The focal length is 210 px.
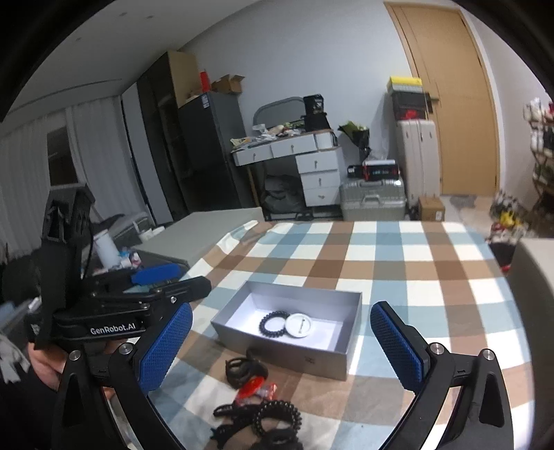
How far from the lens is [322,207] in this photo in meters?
1.874

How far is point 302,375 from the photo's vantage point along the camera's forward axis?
0.227 metres

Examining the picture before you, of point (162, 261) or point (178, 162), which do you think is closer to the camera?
point (162, 261)

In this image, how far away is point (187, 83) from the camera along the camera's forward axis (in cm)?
184.3

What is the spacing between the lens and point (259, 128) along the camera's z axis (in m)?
1.769

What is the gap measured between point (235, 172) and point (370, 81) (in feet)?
5.293

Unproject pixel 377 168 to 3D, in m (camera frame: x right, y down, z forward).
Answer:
(0.630, -0.477, 1.271)

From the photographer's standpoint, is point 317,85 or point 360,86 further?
point 317,85

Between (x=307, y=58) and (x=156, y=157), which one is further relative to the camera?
(x=156, y=157)

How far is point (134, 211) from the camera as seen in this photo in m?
2.843

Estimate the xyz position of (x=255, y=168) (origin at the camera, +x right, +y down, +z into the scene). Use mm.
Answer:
(-292, -750, 2143)

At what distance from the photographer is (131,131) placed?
2261 mm

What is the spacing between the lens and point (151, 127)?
2.156 m

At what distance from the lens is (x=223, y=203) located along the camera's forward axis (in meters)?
2.215

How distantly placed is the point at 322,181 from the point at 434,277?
150.5 cm

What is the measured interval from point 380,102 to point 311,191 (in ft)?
3.642

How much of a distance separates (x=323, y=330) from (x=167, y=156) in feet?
9.168

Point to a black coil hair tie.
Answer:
[278,415]
